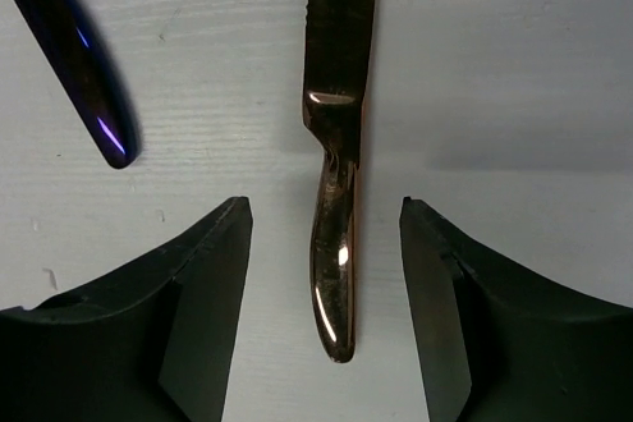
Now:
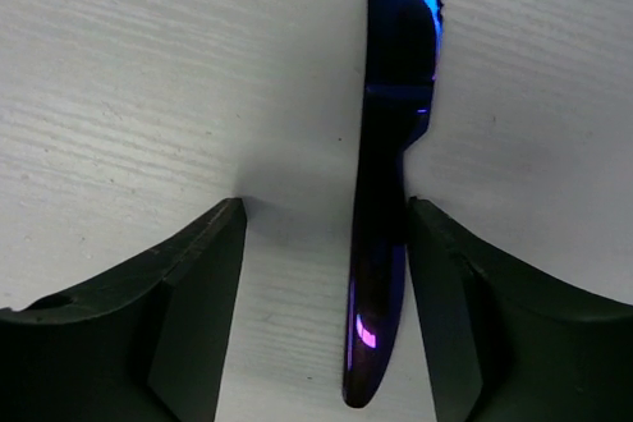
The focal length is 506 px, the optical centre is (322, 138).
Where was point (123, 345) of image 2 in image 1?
on the gripper
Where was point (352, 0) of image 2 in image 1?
out of view
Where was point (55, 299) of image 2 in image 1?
on the gripper
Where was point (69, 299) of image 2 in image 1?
on the gripper
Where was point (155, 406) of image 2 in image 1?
on the gripper
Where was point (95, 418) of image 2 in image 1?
on the gripper
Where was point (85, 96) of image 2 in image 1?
out of view
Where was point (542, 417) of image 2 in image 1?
on the gripper
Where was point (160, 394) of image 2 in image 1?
on the gripper
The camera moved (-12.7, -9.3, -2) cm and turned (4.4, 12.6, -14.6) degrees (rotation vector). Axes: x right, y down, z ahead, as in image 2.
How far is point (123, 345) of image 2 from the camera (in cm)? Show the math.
In image 1: it moves with the camera, so can't triangulate
Depth by eye: about 6.7 cm
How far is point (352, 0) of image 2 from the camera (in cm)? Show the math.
In image 1: out of view, so can't triangulate
Depth by eye: about 13.0 cm
